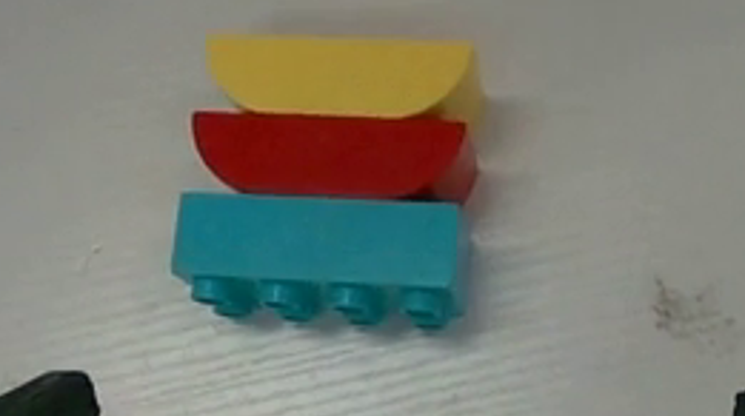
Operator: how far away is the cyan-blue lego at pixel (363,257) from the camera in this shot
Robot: 24.3 centimetres
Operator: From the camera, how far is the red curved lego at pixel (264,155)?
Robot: 25.1 centimetres
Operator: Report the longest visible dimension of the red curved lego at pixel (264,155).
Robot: 6.3 centimetres
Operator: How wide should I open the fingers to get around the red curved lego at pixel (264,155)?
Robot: 1.8 centimetres
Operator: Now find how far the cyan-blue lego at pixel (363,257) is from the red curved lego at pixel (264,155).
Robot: 3.4 centimetres
